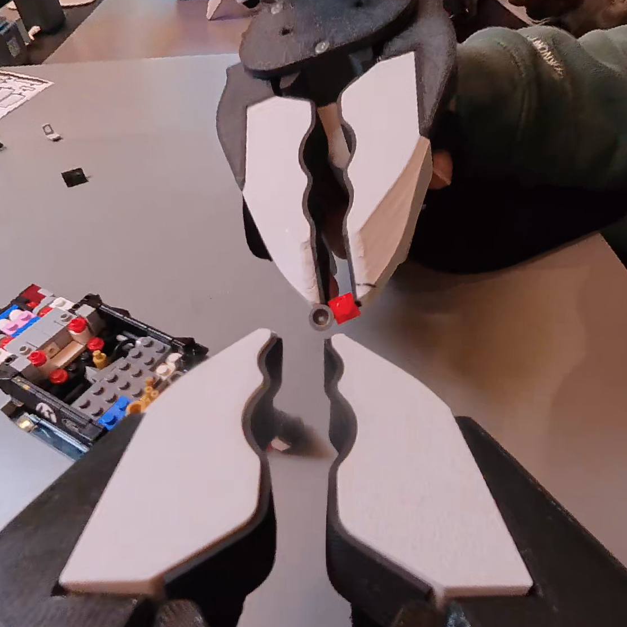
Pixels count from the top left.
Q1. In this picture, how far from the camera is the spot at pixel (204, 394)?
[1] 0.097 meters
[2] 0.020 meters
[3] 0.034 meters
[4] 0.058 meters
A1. 1

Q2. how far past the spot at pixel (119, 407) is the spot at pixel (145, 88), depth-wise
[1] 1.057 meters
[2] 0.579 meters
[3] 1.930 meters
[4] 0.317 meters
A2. 4

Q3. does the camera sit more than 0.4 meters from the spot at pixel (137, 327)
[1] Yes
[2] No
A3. 2

